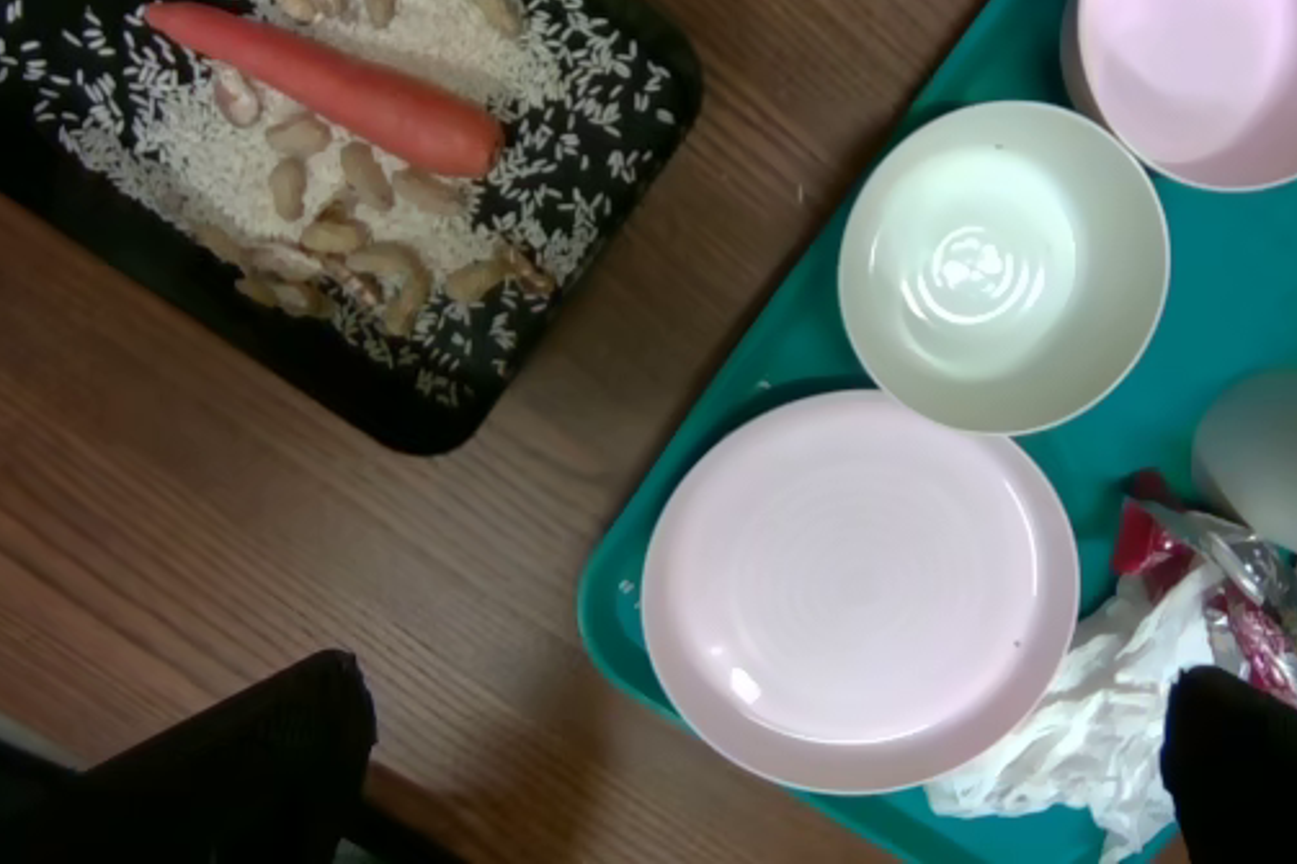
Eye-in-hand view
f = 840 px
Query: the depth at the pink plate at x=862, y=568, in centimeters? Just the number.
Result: 37
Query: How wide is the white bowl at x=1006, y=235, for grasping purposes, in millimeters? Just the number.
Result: 117
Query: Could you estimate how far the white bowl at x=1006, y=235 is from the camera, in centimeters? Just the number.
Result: 33
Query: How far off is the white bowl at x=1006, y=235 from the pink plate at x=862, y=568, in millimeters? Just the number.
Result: 153
